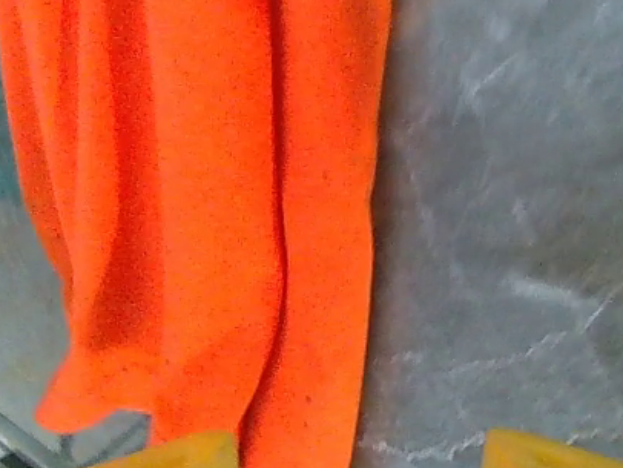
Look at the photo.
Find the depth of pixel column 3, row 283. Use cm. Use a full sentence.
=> Looking through the camera, pixel column 3, row 283 is about 32.9 cm away.
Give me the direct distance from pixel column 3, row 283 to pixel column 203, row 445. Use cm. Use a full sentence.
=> The distance separating pixel column 3, row 283 and pixel column 203, row 445 is roughly 28.5 cm.
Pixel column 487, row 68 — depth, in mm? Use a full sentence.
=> The z-distance from the camera to pixel column 487, row 68 is 96 mm.
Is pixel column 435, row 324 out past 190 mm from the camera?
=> no
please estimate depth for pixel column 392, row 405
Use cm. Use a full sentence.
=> Pixel column 392, row 405 appears at a camera distance of 13.8 cm.
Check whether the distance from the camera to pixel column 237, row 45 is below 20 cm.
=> yes
